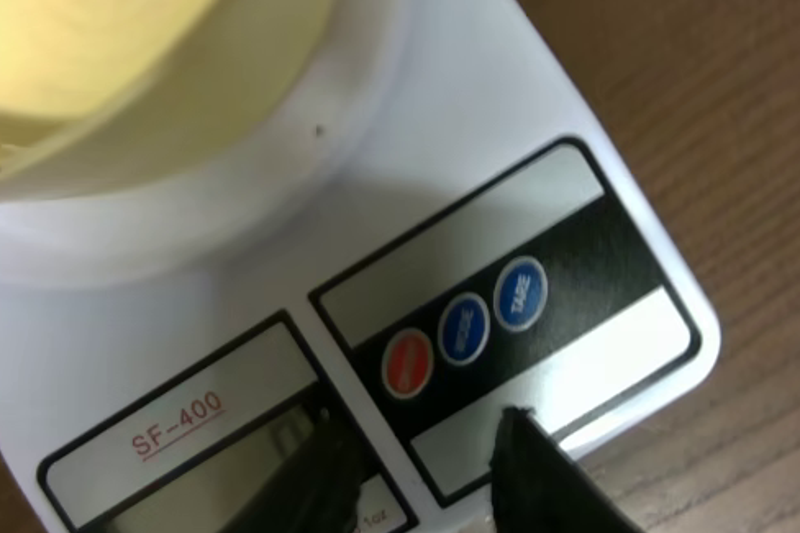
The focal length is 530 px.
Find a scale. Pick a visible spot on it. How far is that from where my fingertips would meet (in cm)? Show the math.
Where the fingertips would meet: at (420, 448), depth ≈ 9.5 cm
Scale: at (471, 284), depth ≈ 11.5 cm
Forward = object depth - fingertip depth = 11.5 - 9.5 = 2.0 cm
Right of the fingertips ≈ 1.1 cm
Down from the fingertips ≈ -2.8 cm
Straight-line distance = √(forward² + right² + down²) = √(2.0² + 1.1² + (-2.8)²) = 3.6 cm
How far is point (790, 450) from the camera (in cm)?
12.5
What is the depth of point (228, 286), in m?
0.12
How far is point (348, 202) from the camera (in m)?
0.12
